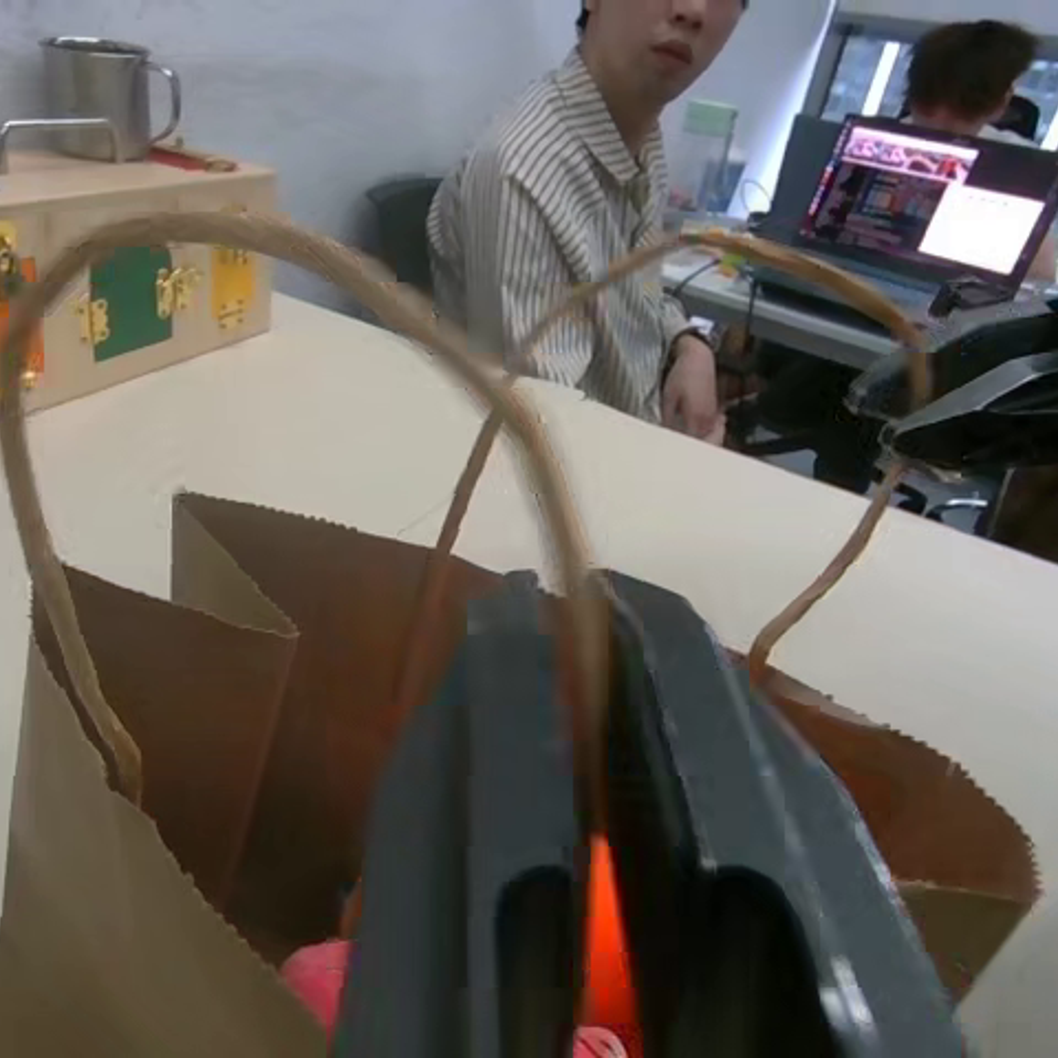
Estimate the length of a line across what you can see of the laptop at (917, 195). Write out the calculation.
Real size ≈ 31.3 cm
Edge pixels: (831, 151), (1035, 256)
Size in the image = sqrt((1035 - 831)^2 + (256 - 151)^2) = 229 px
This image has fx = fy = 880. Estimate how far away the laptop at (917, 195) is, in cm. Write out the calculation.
Depth = focal length * real size / size in the image = 880 * 31.3 / 229 = 120.3 cm
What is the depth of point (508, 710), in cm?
6.7
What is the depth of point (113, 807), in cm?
14.9
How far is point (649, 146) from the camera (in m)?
1.06
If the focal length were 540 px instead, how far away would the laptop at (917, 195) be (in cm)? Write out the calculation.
Depth = focal length * real size / size in the image = 540 * 31.3 / 229 = 73.8 cm
